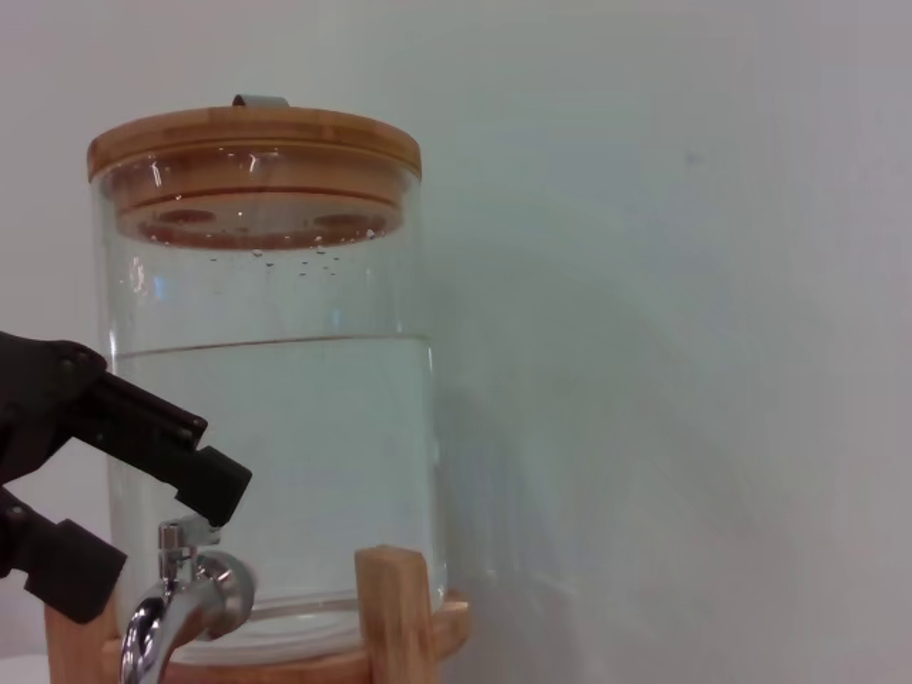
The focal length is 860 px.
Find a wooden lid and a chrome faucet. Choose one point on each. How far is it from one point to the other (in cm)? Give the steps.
Wooden lid: pixel (254, 143), depth ~ 34.9 cm
Chrome faucet: pixel (180, 603), depth ~ 31.6 cm
Gap across the image ~ 17.6 cm
Depth gap = 34.9 - 31.6 = 3.3 cm
Total distance = sqrt(gap across the image**2 + depth gap**2) = sqrt(17.6**2 + 3.3**2) = 17.9 cm
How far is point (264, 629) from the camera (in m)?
0.351
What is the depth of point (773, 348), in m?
0.415
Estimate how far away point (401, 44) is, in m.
0.534
